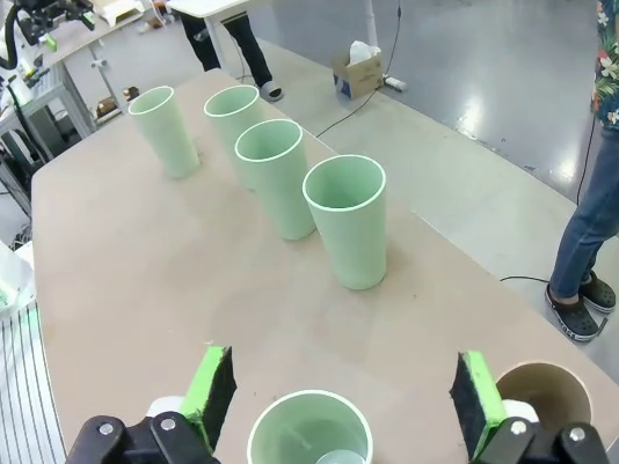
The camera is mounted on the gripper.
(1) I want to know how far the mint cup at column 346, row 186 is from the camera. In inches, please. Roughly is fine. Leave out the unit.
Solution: 19
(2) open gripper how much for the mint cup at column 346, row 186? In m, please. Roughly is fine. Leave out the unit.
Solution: 0.07
